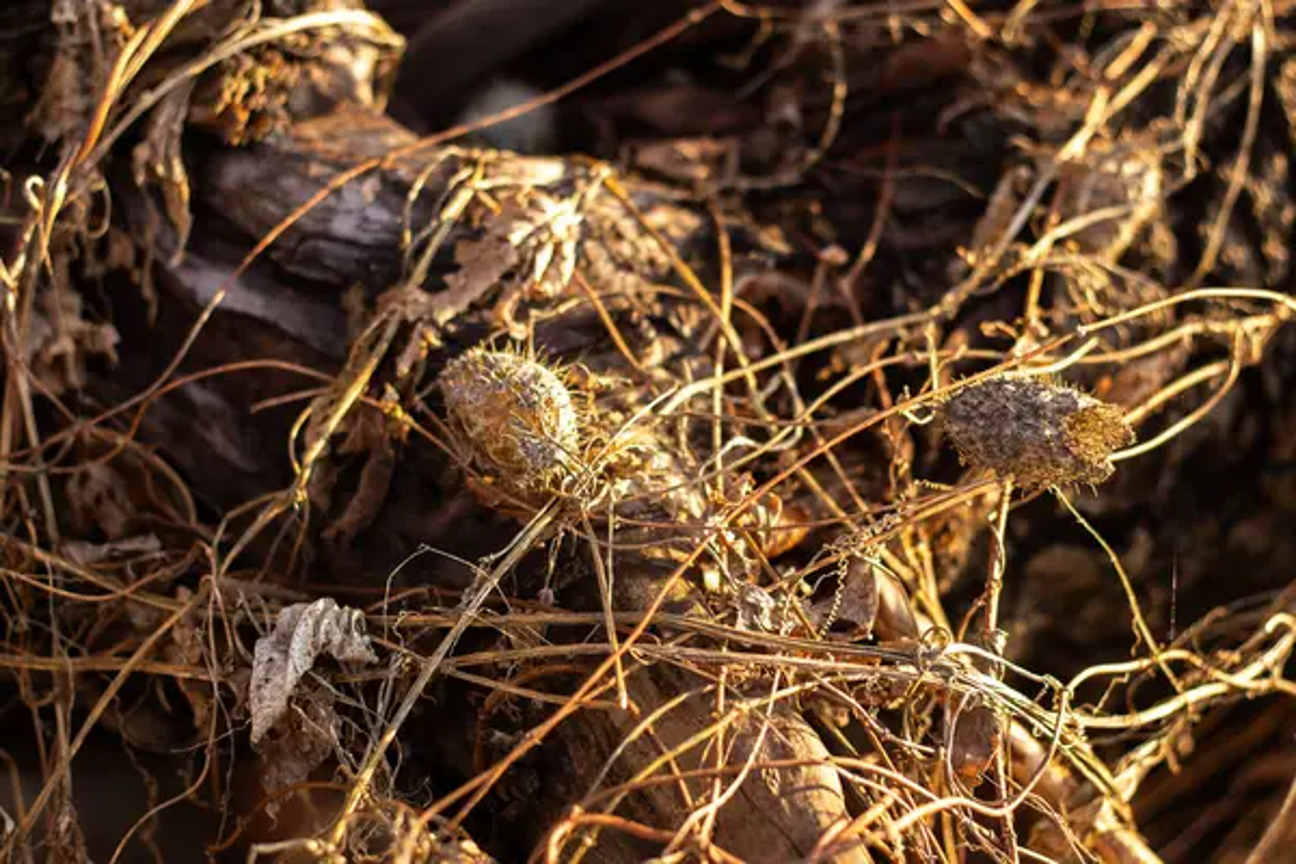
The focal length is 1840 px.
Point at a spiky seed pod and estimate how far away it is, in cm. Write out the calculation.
Pixel: (1035, 430)
Edges: (940, 415), (1128, 443)
Span in the image = √((1128 - 940)² + (443 - 415)²) = 190 px
Actual span ≈ 4.2 cm
Distance from the camera = focal length · actual span / span in the image = 1840 · 4.2 / 190 = 40.7 cm
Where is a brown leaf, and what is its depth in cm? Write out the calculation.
Pixel: (301, 655)
Edges: (251, 705), (357, 610)
Span in the image = √((357 - 251)² + (705 - 610)²) = 142 px
Actual span ≈ 3.3 cm
Distance from the camera = focal length · actual span / span in the image = 1840 · 3.3 / 142 = 42.8 cm
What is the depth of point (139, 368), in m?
0.516
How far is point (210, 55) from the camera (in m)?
0.499
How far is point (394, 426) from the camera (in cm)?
47.4
